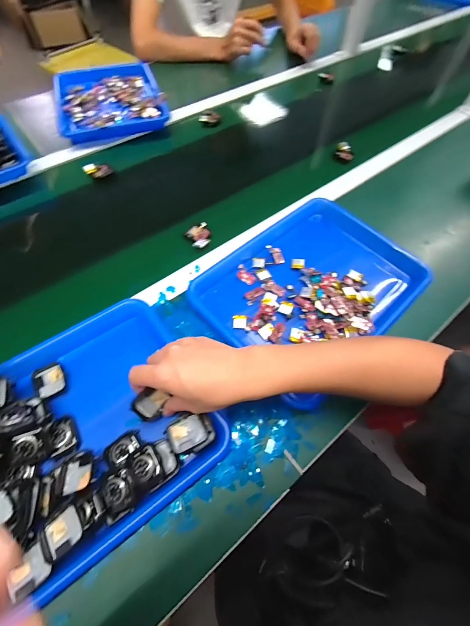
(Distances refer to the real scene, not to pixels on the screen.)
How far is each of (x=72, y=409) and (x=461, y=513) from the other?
1.413ft

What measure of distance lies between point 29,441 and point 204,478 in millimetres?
199

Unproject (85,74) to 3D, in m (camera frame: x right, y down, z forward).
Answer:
(-0.400, -0.641, 0.744)

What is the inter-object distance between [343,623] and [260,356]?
0.289 metres

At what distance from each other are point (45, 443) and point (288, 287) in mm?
379

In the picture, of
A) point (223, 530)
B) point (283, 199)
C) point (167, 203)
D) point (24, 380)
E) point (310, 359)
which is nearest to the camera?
point (310, 359)

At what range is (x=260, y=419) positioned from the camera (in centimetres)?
35.4

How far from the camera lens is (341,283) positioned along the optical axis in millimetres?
448

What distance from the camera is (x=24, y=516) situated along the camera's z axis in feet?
0.889

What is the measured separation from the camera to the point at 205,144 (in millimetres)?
653

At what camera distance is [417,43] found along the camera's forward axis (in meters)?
1.489

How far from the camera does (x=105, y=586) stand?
27.8cm

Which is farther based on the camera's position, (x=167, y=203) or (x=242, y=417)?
(x=167, y=203)

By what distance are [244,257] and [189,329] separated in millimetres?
157

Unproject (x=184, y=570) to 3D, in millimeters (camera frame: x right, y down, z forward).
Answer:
(-54, 276, 297)

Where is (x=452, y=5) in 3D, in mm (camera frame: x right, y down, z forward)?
(1123, -1590, 1432)

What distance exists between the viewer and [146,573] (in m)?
0.292

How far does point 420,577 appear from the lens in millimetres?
277

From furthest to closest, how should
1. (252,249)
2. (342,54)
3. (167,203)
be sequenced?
(342,54) → (167,203) → (252,249)

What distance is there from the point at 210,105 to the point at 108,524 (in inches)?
34.28

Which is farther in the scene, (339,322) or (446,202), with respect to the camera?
(446,202)

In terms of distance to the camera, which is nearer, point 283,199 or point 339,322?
point 339,322

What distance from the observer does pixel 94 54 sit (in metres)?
1.743
